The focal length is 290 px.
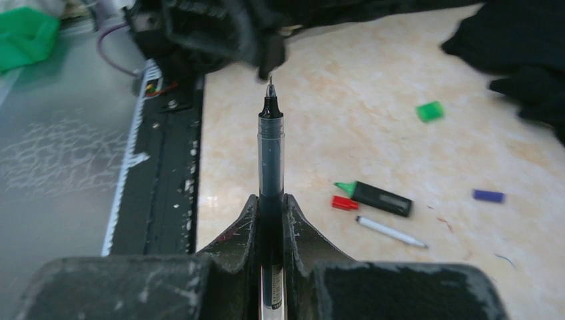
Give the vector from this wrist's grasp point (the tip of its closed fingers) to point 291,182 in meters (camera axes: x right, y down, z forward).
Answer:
(0.017, 0.008, 0.262)

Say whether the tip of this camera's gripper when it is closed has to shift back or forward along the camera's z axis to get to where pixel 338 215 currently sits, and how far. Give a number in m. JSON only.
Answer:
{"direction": "forward", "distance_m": 0.224}

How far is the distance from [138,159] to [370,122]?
0.38m

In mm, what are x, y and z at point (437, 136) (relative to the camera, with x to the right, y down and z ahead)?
(220, -37, 408)

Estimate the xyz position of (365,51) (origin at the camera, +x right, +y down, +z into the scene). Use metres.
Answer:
(0.152, -0.203, 0.526)

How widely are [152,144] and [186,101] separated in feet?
0.33

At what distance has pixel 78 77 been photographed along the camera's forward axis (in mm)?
638

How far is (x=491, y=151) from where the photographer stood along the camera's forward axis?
0.38 m

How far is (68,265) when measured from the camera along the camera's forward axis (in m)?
0.03

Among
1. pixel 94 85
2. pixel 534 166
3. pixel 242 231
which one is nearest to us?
pixel 242 231

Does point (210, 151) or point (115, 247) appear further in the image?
point (210, 151)

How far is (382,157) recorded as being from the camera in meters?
0.41

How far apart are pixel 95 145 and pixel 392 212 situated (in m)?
0.51

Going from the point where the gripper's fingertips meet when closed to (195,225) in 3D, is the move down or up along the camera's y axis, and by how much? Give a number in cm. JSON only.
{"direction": "down", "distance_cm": 6.9}

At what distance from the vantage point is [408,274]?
0.03m

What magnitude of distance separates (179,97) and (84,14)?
1.745 feet

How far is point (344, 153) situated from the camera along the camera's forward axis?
420mm

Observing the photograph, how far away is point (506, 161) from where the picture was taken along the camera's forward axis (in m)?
0.37

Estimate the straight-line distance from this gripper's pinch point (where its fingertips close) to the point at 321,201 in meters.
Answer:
0.25

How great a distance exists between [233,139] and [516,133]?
0.41 meters

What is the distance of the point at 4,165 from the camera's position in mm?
528

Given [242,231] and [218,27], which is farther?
[218,27]

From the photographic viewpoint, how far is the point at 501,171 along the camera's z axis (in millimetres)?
365

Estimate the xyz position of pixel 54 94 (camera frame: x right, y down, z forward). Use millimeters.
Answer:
(-498, -147, 620)

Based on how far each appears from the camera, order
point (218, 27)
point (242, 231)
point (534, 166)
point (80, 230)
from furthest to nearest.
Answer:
point (80, 230), point (534, 166), point (218, 27), point (242, 231)

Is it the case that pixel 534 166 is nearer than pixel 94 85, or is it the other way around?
pixel 534 166

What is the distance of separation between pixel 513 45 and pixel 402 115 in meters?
0.20
